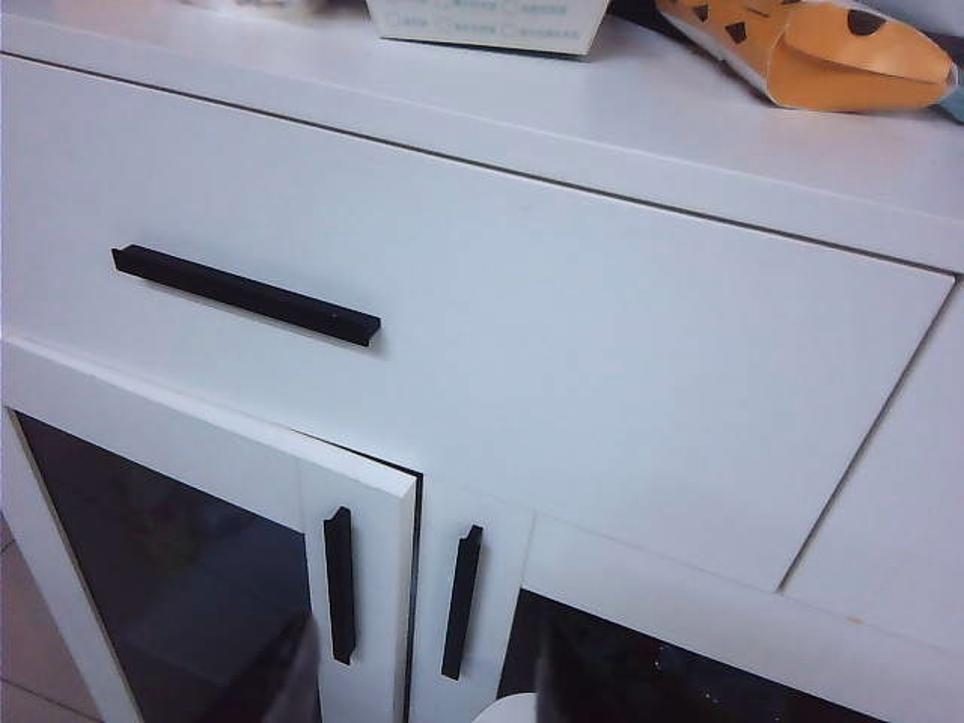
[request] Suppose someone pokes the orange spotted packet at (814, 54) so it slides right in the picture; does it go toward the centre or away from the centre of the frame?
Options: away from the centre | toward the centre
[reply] away from the centre
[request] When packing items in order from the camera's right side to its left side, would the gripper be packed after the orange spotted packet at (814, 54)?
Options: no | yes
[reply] yes
